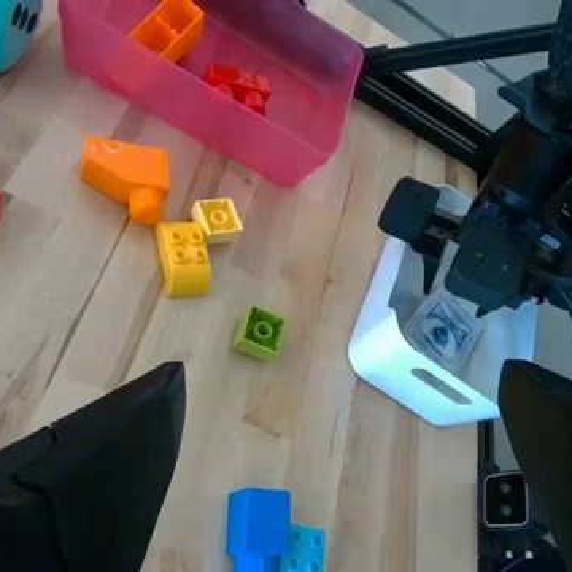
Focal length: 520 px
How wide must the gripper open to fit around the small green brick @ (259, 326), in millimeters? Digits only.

36

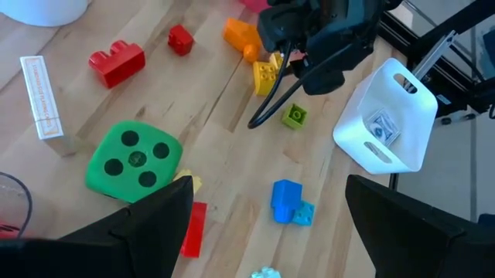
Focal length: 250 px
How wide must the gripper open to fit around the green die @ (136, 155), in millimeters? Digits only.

77

